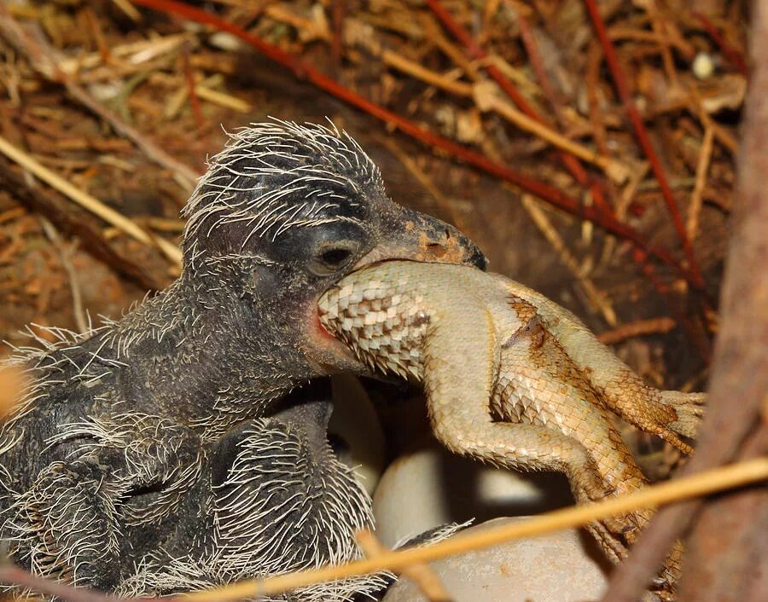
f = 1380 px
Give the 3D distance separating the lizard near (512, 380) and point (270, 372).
0.038 m

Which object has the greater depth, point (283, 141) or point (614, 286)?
Point (614, 286)

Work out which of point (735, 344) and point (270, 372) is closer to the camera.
Point (735, 344)

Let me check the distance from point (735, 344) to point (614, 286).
0.152 m

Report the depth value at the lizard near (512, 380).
0.199 m

